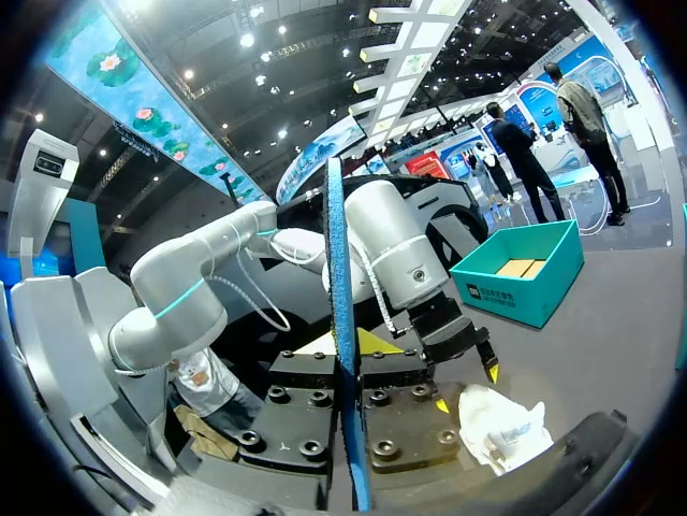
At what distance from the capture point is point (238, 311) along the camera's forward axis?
7.955 feet

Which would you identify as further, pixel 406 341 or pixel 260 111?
pixel 260 111

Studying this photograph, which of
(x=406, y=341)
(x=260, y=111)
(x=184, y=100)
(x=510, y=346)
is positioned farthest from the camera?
(x=260, y=111)

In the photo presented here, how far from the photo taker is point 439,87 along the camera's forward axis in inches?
257.73

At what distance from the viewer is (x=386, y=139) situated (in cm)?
733.2

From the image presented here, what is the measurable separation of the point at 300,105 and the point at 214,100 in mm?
2573

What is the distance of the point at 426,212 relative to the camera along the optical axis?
272.3 centimetres

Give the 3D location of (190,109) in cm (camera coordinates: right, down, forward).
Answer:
(-386.1, -338.8, 379.1)

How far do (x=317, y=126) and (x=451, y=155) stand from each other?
462.0 cm

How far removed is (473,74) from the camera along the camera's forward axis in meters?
5.822

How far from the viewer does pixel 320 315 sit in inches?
101.59

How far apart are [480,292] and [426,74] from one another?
8413 millimetres

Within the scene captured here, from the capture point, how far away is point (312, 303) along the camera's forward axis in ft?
8.410

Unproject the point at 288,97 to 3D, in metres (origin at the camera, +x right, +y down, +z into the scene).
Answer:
(-1.678, -4.187, 5.197)

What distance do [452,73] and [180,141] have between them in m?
9.091

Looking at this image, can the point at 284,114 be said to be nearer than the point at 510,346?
No

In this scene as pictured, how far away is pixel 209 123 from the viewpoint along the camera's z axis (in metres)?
4.533

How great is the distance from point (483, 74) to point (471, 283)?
963.4 cm

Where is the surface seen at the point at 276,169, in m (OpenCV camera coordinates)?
(-2.424, -2.640, 7.100)

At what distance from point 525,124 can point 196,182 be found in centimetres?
1025.4

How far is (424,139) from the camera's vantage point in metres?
7.504

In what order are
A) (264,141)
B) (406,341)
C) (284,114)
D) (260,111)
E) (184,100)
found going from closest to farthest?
(406,341) < (184,100) < (260,111) < (284,114) < (264,141)
